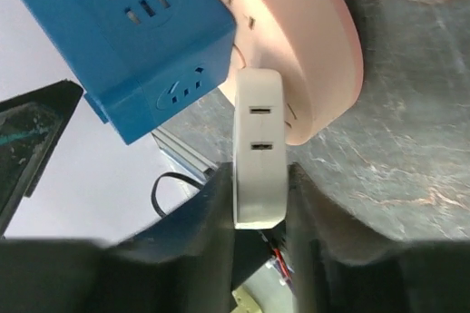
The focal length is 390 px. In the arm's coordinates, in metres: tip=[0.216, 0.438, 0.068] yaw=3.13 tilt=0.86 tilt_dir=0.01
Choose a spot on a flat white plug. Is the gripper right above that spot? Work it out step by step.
Flat white plug: pixel (259, 144)
Going straight down, the gripper lands at: (297, 142)
Error right in the image: about 0.004 m
Error up in the image: about 0.024 m
Image right, in the arm's axes = (cos(yaw), sin(yaw)) = (cos(3.13), sin(3.13)) = (-1.000, 0.012)
Image up, in the arm's axes = (-sin(yaw), cos(yaw)) = (-0.012, -1.000)
Move = error right * image right + error up * image up = 0.004 * (-1.000, 0.012) + 0.024 * (-0.012, -1.000) = (-0.004, -0.024) m
Goal = tip + move = (0.216, 0.438) + (-0.004, -0.024) = (0.212, 0.414) m
Distance to move = sqrt((-0.004)^2 + (-0.024)^2) = 0.024 m
Lined up (within 0.02 m)? 0.024 >= 0.02, so no
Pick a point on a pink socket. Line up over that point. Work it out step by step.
Pink socket: pixel (290, 25)
Going straight down, the gripper lands at: (297, 142)
Error right in the image: about -0.014 m
Error up in the image: about 0.047 m
Image right, in the arm's axes = (cos(yaw), sin(yaw)) = (cos(3.13), sin(3.13)) = (-1.000, 0.012)
Image up, in the arm's axes = (-sin(yaw), cos(yaw)) = (-0.012, -1.000)
Move = error right * image right + error up * image up = -0.014 * (-1.000, 0.012) + 0.047 * (-0.012, -1.000) = (0.013, -0.047) m
Goal = tip + move = (0.216, 0.438) + (0.013, -0.047) = (0.229, 0.391) m
Distance to move = sqrt(0.013^2 + (-0.047)^2) = 0.049 m
Lined up before the move (within 0.02 m)? 0.049 >= 0.02, so no
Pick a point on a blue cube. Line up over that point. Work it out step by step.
Blue cube: pixel (131, 25)
Going straight down, the gripper lands at: (297, 142)
Error right in the image: about -0.054 m
Error up in the image: about 0.042 m
Image right, in the arm's axes = (cos(yaw), sin(yaw)) = (cos(3.13), sin(3.13)) = (-1.000, 0.012)
Image up, in the arm's axes = (-sin(yaw), cos(yaw)) = (-0.012, -1.000)
Move = error right * image right + error up * image up = -0.054 * (-1.000, 0.012) + 0.042 * (-0.012, -1.000) = (0.053, -0.043) m
Goal = tip + move = (0.216, 0.438) + (0.053, -0.043) = (0.269, 0.395) m
Distance to move = sqrt(0.053^2 + (-0.043)^2) = 0.068 m
Lined up before the move (within 0.02 m)? 0.068 >= 0.02, so no
